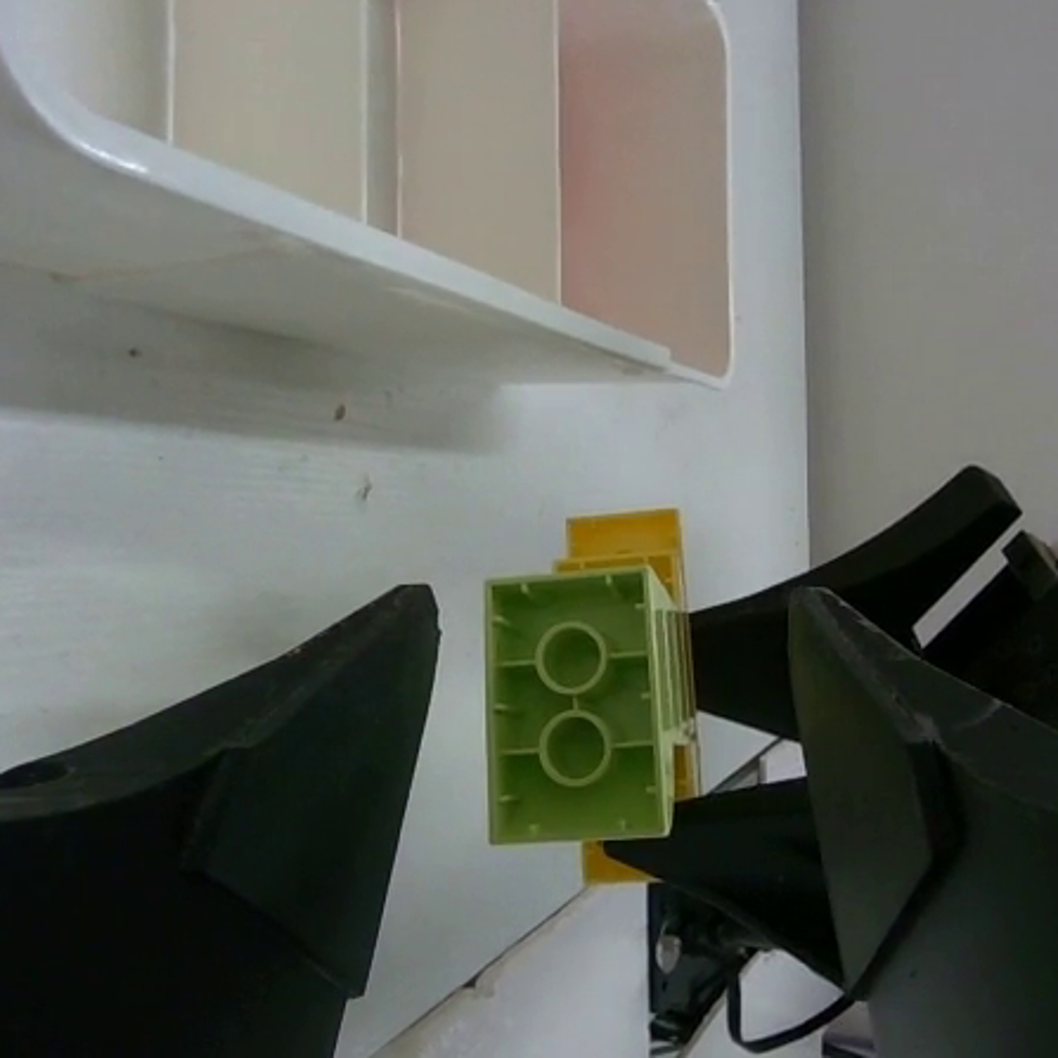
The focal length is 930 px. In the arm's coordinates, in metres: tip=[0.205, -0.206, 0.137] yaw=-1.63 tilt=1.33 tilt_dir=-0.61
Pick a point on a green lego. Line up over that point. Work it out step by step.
Green lego: at (585, 644)
Spot straight below the gripper: (74, 602)
Gap right in the picture ~ 0.018 m
Gap up in the picture ~ -0.008 m
Picture right, in the arm's axes = (cos(yaw), sin(yaw)) = (cos(-1.63), sin(-1.63)) = (-0.059, -0.998)
Picture up, in the arm's axes = (-sin(yaw), cos(yaw)) = (0.998, -0.059)
Move = gap right * picture right + gap up * picture up = 0.018 * (-0.059, -0.998) + (-0.008) * (0.998, -0.059) = (-0.009, -0.017) m
Target = tip + move = (0.205, -0.206) + (-0.009, -0.017) = (0.196, -0.223) m
Distance to move = sqrt((-0.009)**2 + (-0.017)**2) = 0.019 m
Lined up already (within 0.02 m)? 0.019 < 0.02, so yes
